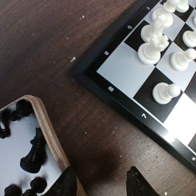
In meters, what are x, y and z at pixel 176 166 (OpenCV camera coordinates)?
(0.076, 0.066, 0.107)

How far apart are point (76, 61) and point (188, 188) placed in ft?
0.575

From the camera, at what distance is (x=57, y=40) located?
12.1 cm

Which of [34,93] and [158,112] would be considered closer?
[158,112]

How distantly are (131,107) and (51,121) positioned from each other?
0.069 meters

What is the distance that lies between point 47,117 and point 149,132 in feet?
0.276

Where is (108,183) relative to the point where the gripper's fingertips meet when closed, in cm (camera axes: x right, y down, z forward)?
(0.7, 2.3, 1.8)

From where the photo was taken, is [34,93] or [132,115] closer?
[132,115]

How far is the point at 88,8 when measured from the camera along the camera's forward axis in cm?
12.3

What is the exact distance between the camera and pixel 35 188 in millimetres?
102

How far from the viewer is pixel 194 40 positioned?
0.094 meters

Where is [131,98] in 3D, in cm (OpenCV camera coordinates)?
(2.4, 0.0, 9.8)

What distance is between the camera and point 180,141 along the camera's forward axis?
0.094 metres

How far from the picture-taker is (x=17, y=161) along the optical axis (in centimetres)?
11.2

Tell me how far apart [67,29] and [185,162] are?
165mm

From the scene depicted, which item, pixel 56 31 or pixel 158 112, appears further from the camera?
pixel 56 31

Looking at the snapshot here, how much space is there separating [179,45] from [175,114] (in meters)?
0.060

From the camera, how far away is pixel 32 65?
120 mm

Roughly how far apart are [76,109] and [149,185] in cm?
8.1

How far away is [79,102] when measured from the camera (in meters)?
0.116

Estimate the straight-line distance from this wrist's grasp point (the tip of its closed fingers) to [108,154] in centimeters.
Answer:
2.2

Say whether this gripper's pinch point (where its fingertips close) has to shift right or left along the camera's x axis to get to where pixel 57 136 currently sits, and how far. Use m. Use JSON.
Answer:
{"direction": "left", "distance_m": 0.038}

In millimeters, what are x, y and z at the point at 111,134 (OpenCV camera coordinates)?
(12, 30, 113)

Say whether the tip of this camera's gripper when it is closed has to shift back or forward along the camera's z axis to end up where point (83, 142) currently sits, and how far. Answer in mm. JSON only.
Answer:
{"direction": "forward", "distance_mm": 22}

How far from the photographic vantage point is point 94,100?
116mm
